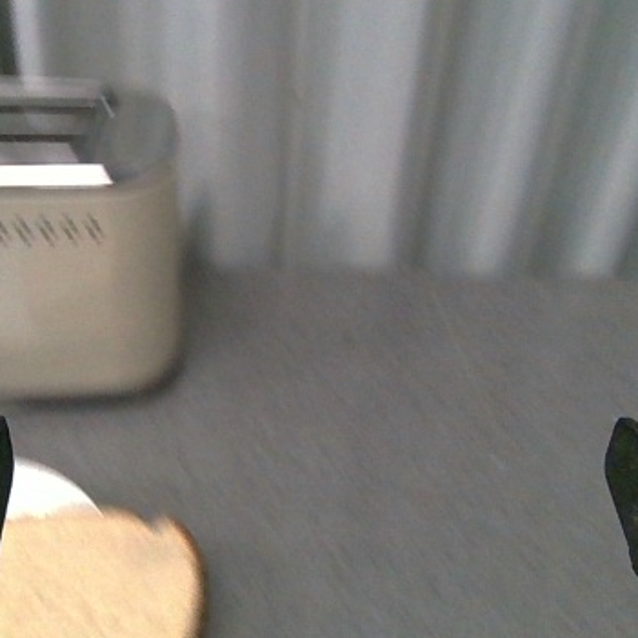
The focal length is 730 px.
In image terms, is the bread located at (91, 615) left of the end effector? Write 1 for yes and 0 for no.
1

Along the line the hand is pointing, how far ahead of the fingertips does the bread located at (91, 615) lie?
Looks like 14.1 cm.

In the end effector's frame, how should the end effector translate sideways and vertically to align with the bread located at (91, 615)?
Go 7.8 cm to the left and 24.5 cm down.

